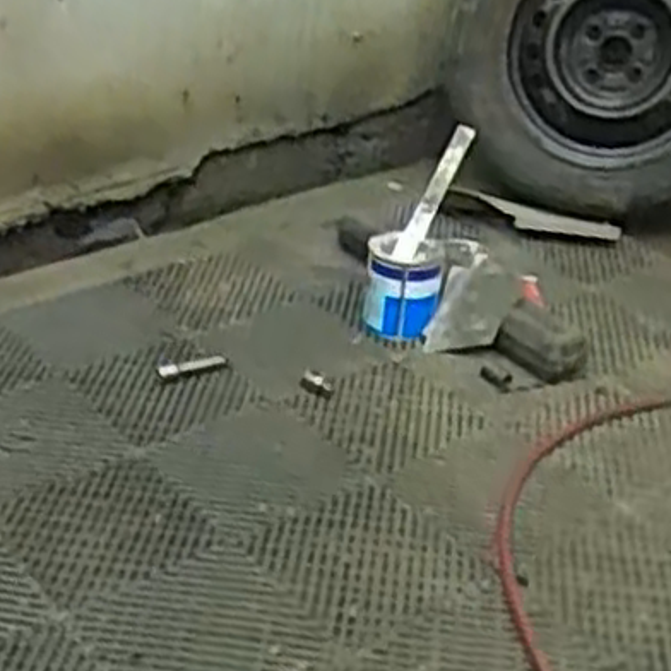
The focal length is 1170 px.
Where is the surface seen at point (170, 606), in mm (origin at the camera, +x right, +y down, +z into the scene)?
(-165, 271, 1153)

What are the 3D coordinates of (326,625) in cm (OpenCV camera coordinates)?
(-0.9, 28.7, 114.5)

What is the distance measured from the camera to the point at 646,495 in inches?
53.39

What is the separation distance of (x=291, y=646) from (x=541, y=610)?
0.261 m

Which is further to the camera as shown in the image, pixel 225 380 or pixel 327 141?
pixel 327 141

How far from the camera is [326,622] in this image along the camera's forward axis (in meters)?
1.150

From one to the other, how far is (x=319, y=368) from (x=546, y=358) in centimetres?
30.0

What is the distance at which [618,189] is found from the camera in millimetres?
1881

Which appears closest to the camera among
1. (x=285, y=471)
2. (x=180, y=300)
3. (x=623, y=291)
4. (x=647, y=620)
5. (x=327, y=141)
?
(x=647, y=620)

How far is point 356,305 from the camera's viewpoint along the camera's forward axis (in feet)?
5.658

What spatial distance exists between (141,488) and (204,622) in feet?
0.722

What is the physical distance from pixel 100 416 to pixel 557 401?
0.584 meters

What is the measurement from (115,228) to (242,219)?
27.1 cm

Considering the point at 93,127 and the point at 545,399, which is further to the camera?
the point at 93,127

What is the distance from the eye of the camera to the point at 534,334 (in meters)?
1.556

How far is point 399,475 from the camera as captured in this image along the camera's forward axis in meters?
1.370

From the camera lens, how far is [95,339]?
5.180 feet

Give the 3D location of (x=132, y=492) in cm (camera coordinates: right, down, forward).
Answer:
(-22.7, 17.5, 129.4)

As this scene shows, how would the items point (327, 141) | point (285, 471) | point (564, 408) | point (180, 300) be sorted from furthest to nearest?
point (327, 141)
point (180, 300)
point (564, 408)
point (285, 471)

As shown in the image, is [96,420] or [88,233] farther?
[88,233]

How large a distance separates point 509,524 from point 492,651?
202 millimetres

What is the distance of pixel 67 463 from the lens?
132.6 centimetres

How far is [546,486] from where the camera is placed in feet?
4.442
